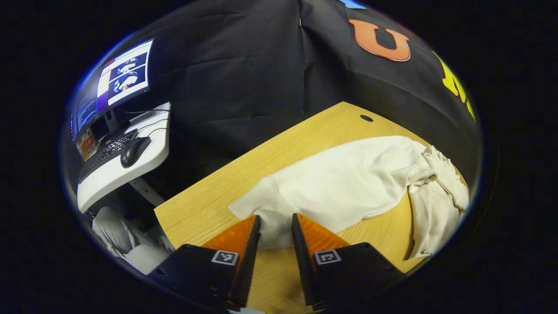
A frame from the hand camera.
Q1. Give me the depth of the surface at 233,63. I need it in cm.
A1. It's 47.4 centimetres away.

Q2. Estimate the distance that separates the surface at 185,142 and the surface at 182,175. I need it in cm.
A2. ~27.9 centimetres

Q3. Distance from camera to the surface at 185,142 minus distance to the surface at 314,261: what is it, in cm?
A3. 62.3 centimetres behind.

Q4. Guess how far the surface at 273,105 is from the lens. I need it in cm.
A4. Depth: 64.7 centimetres.

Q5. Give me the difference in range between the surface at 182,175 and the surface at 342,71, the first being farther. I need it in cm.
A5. That's about 31.0 centimetres.

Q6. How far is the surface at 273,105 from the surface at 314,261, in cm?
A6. Just about 69.8 centimetres.

